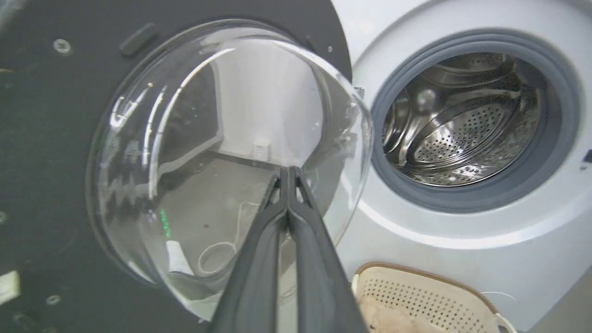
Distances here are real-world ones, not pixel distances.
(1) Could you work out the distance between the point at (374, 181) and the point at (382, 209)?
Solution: Roughly 7.3 cm
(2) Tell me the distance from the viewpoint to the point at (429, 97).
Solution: Roughly 69.9 cm
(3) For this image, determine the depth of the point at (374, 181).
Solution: Roughly 48.9 cm
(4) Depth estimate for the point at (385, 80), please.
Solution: Roughly 40.5 cm
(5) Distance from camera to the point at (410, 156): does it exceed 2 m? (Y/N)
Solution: N
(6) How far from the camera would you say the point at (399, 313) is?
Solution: Roughly 44.9 cm
